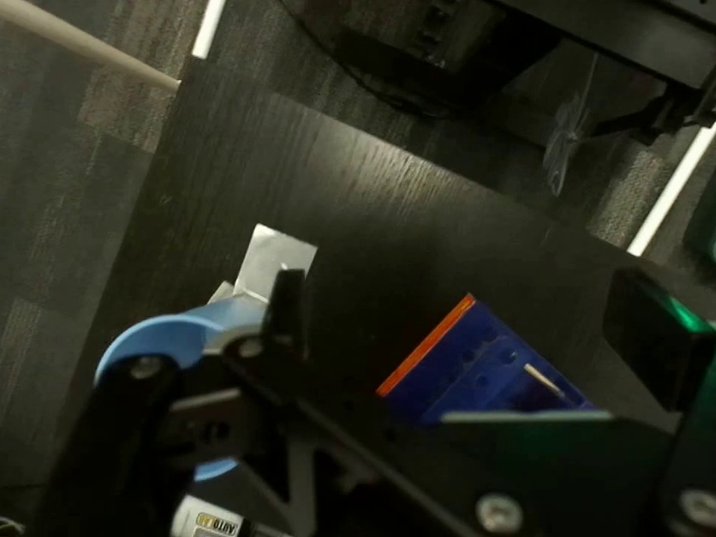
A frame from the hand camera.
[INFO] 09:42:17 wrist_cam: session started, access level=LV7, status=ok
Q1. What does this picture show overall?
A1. A robot's black gripper hangs over a dark wood-grain tabletop holding a light blue rounded object, a blue item with an orange edge and a metallic piece, with carpeted floor around it.

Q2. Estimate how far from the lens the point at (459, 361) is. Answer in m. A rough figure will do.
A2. 0.38 m.

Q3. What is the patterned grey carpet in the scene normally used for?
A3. Covering the floor

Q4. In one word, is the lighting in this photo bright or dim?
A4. Dim

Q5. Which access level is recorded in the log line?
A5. The recorded access level is LV7.

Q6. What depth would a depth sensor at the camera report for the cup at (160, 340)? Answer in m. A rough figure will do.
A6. 0.30 m.

